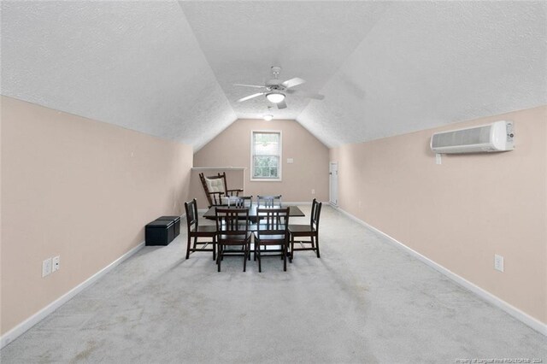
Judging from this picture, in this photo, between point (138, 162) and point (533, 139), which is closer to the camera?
point (533, 139)

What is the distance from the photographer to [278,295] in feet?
8.55

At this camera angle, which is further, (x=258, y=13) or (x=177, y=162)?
(x=177, y=162)

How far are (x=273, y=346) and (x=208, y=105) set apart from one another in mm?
4167

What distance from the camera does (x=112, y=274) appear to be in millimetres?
3004

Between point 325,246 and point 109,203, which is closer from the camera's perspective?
point 109,203

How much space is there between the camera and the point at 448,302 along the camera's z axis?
2484mm

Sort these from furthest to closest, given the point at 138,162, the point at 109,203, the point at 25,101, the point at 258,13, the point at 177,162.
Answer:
the point at 177,162, the point at 138,162, the point at 109,203, the point at 258,13, the point at 25,101

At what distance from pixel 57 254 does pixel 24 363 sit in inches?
34.6

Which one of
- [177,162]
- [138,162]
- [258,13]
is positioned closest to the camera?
[258,13]

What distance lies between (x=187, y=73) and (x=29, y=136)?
181cm

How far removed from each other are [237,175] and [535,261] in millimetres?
5677

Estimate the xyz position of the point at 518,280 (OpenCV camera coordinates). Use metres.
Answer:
(2.07, 0.84, 2.23)

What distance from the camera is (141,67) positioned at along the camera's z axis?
2555mm

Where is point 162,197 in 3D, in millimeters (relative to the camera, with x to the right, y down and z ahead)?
(-2045, 292, 4863)

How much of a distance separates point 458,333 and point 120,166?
3854 millimetres

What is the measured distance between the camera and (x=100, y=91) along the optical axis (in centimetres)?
243

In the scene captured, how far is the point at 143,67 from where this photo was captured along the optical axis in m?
2.57

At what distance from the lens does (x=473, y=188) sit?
8.77 feet

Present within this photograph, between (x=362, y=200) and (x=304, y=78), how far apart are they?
9.65 feet

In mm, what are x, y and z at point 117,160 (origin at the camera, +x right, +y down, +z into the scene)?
(-1931, -270, 3258)

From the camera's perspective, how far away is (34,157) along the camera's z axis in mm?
2045

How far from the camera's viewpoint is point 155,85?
9.93 ft
